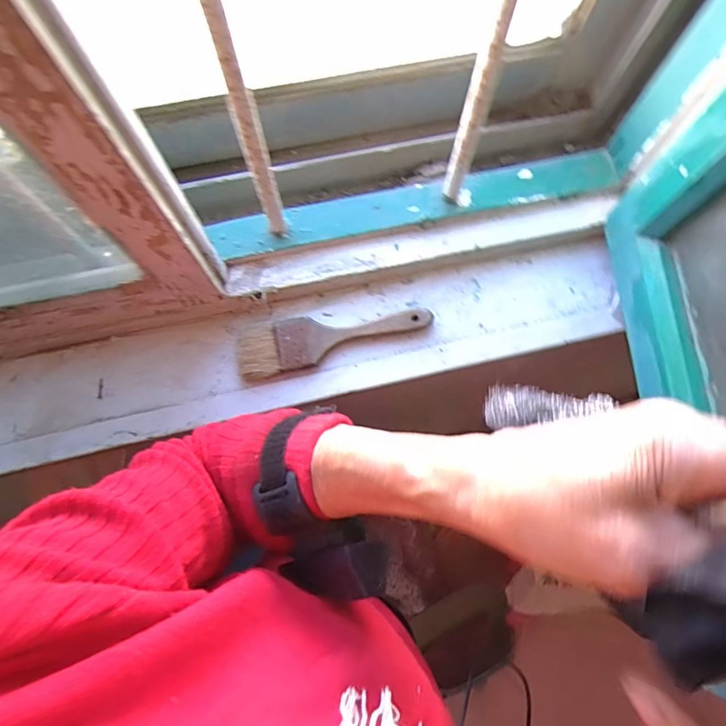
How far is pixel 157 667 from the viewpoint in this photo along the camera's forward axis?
0.564 feet

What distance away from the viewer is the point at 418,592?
3.788ft

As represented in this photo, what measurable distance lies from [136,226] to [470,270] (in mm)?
289

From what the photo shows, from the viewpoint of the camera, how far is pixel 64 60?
0.187 m

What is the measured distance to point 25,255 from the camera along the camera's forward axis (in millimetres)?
311

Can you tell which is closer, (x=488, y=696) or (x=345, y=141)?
(x=345, y=141)

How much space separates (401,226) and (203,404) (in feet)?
0.789

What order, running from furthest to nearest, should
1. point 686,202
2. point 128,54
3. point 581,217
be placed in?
point 581,217 > point 686,202 > point 128,54

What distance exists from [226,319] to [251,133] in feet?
0.566

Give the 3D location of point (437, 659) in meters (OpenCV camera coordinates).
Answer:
(0.185, 0.734, 1.126)

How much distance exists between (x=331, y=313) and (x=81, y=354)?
0.227m

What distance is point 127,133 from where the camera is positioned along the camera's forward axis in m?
0.236

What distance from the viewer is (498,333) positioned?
42.8cm

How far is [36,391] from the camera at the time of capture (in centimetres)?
40.6

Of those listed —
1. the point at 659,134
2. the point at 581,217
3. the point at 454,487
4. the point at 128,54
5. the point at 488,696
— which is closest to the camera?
the point at 454,487

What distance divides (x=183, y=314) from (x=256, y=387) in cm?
9.2

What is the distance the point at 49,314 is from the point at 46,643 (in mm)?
284

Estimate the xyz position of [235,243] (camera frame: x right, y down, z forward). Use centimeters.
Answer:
(-11.5, -10.8, 40.9)

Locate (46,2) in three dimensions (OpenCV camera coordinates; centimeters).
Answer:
(-12.3, -14.0, 17.7)

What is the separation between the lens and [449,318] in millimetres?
429

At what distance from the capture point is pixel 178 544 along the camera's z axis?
0.227 metres

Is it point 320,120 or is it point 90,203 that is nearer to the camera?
point 90,203

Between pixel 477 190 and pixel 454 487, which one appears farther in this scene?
pixel 477 190
